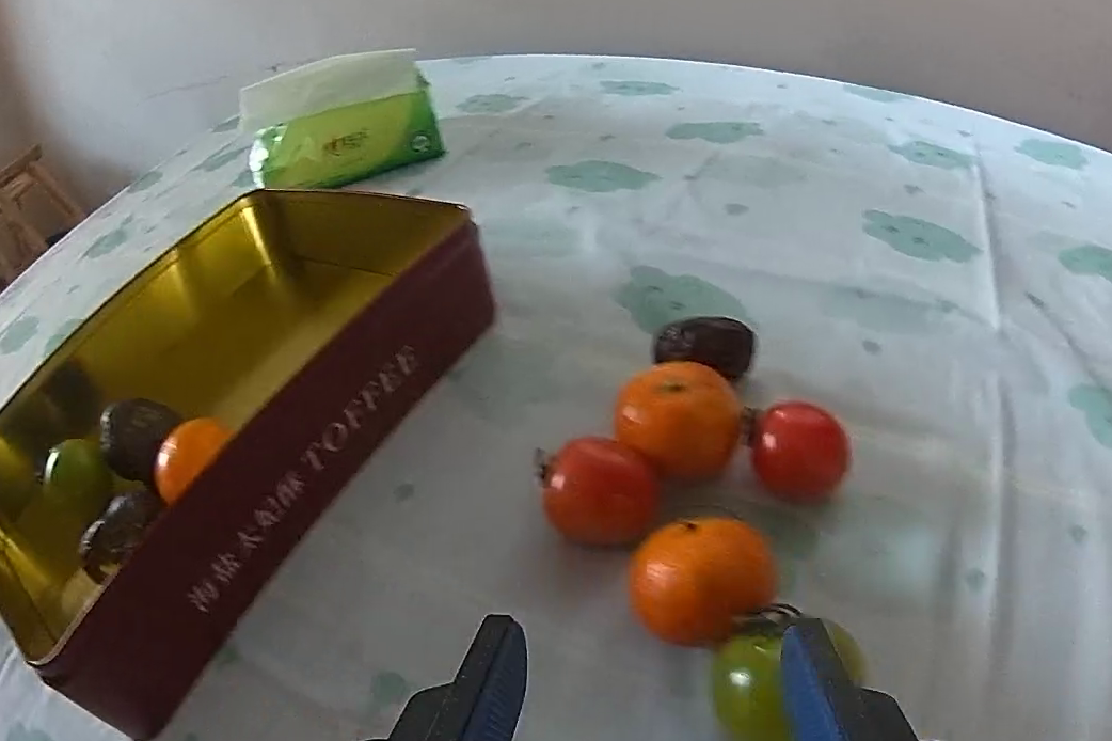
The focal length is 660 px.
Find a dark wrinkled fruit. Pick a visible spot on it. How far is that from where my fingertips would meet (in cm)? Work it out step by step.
Where the fingertips would meet: at (655, 643), depth ≈ 12.9 cm
Dark wrinkled fruit: at (720, 343), depth ≈ 22.0 cm
Forward = object depth - fingertip depth = 22.0 - 12.9 = 9.1 cm
Right of the fingertips ≈ 2.3 cm
Down from the fingertips ≈ -7.7 cm
Distance = sqrt(forward^2 + right^2 + down^2) = sqrt(9.1^2 + 2.3^2 + (-7.7)^2) = 12.1 cm
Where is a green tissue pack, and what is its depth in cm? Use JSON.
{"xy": [335, 121], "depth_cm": 36.2}
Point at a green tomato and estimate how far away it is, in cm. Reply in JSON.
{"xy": [750, 709], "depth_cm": 13.9}
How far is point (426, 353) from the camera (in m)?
0.241
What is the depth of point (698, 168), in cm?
37.2
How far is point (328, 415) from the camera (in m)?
0.201
